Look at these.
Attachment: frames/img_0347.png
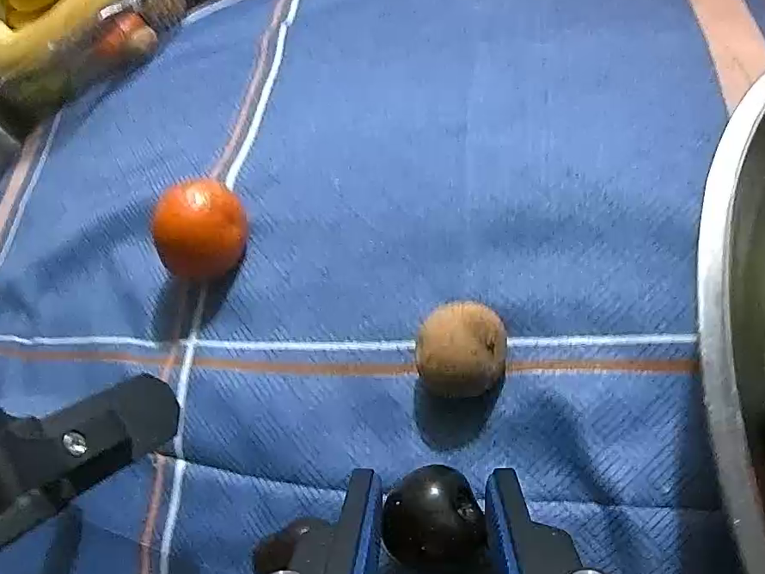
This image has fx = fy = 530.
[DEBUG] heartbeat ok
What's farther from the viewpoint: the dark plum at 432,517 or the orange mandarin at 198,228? The orange mandarin.
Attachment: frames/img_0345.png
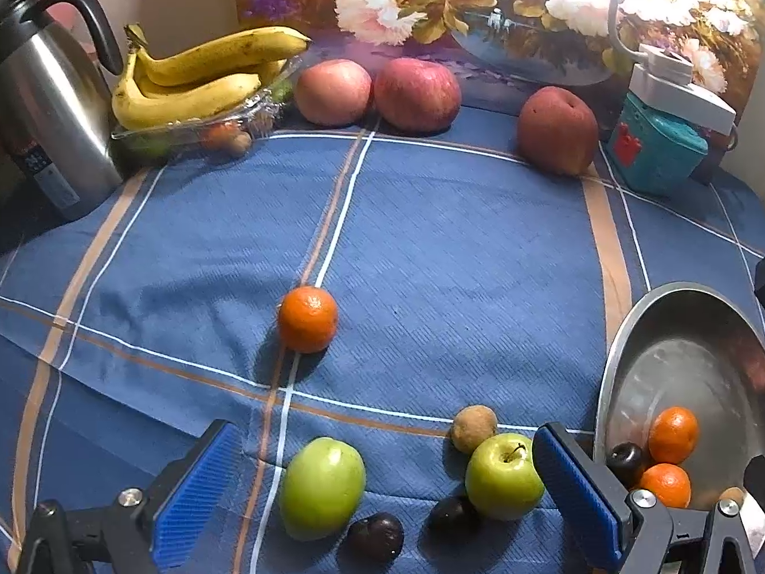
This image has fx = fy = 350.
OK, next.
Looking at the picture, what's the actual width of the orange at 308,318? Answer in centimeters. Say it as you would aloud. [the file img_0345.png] Three centimetres.
